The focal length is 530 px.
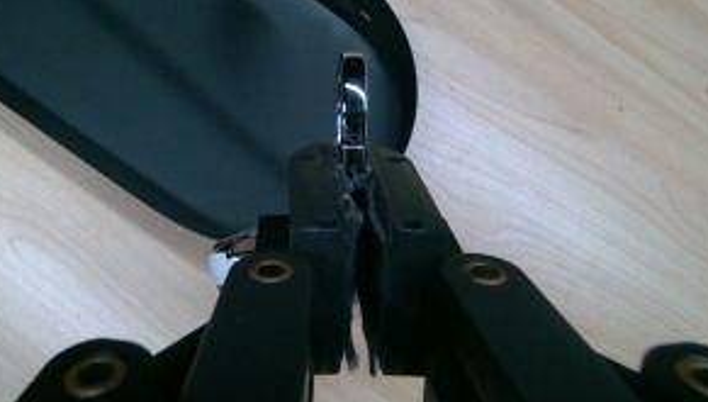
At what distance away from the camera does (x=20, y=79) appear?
26.1 centimetres

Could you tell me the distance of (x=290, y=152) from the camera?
27.5 cm

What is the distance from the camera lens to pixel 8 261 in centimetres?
25.3

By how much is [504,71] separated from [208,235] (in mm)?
184

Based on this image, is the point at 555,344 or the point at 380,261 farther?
the point at 380,261

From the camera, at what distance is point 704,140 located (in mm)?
311

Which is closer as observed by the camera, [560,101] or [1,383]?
[1,383]

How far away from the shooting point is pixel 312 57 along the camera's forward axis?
0.282 meters

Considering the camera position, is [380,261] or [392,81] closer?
[380,261]

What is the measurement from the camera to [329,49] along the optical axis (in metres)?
0.284

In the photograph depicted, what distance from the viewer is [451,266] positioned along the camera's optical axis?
0.077 m

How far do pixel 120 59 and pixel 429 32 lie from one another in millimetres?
170

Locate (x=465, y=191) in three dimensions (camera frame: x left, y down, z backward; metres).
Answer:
(-0.059, -0.006, -0.288)

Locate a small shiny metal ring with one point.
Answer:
[351, 103]

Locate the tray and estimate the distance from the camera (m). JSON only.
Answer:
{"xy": [105, 35], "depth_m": 0.269}

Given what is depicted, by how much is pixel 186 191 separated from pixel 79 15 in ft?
0.373

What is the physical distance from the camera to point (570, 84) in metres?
0.304

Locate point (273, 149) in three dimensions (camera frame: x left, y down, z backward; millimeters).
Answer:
(43, -27, -274)
